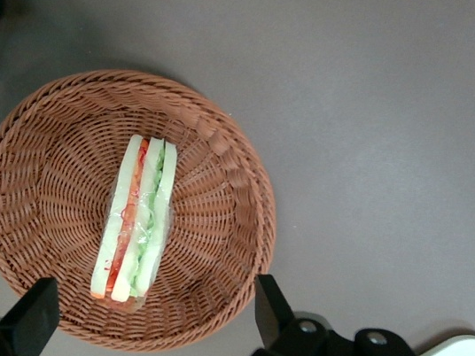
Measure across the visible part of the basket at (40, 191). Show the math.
Physical size ≈ 28.6 cm
Opposite edges: (9, 114), (246, 303)
Apparent size = sqrt((246 - 9)^2 + (303 - 114)^2) = 303 px
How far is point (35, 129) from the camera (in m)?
0.331
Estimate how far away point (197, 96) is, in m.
0.293
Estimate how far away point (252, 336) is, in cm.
41.7
